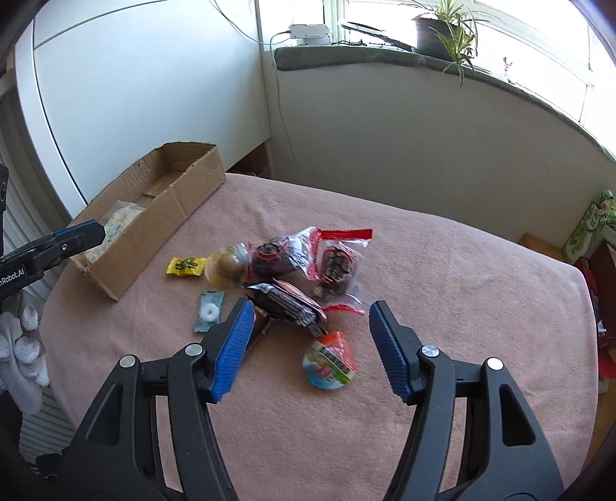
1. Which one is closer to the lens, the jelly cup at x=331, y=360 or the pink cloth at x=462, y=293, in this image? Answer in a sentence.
Of the jelly cup at x=331, y=360 and the pink cloth at x=462, y=293, nearest the camera position is the jelly cup.
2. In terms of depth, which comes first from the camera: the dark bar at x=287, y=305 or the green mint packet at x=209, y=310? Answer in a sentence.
Comparing the dark bar at x=287, y=305 and the green mint packet at x=209, y=310, the smaller distance from the camera belongs to the dark bar.
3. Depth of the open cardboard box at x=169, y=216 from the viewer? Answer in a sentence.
The open cardboard box at x=169, y=216 has a depth from the camera of 26.2 cm.
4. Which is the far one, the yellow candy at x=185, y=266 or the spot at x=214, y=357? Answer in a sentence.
As for the yellow candy at x=185, y=266 and the spot at x=214, y=357, the farther away is the yellow candy at x=185, y=266.
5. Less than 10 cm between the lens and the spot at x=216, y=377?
Yep.
